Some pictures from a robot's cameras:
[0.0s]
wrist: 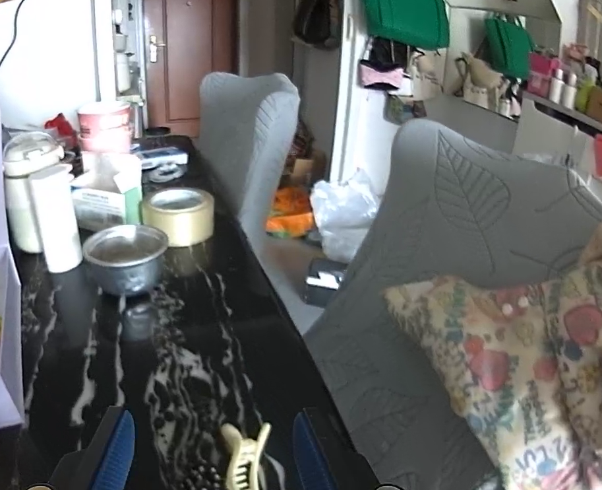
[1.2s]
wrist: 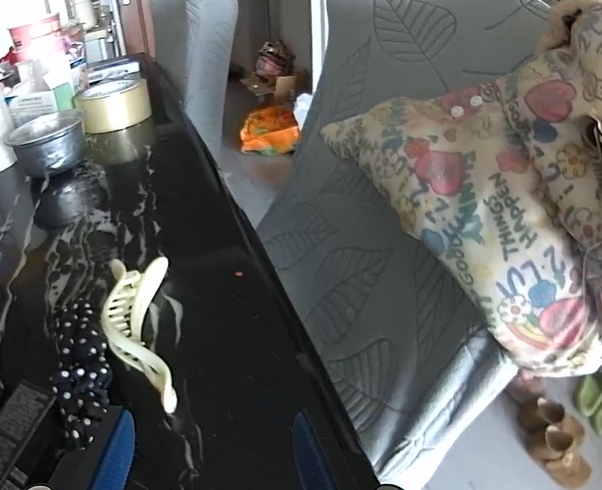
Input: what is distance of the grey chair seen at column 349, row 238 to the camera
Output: 16.7 inches
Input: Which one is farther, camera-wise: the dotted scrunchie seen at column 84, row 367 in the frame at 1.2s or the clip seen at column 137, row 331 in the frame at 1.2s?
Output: The clip
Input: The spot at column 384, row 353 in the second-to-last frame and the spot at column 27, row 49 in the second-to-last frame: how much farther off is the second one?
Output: 12.3 inches
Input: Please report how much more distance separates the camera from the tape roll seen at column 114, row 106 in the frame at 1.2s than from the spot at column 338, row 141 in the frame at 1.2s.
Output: 5.0 inches
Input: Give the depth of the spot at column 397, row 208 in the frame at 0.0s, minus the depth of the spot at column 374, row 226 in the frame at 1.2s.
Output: 5.5 inches
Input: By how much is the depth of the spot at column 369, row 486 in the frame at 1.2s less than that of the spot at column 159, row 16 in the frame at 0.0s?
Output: 123.3 inches
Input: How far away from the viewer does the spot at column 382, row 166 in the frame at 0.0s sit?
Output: 85.8 inches
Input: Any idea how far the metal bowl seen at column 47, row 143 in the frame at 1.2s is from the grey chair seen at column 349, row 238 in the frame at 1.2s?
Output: 12.7 inches
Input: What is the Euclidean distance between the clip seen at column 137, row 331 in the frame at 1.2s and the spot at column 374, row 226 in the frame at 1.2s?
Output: 10.4 inches
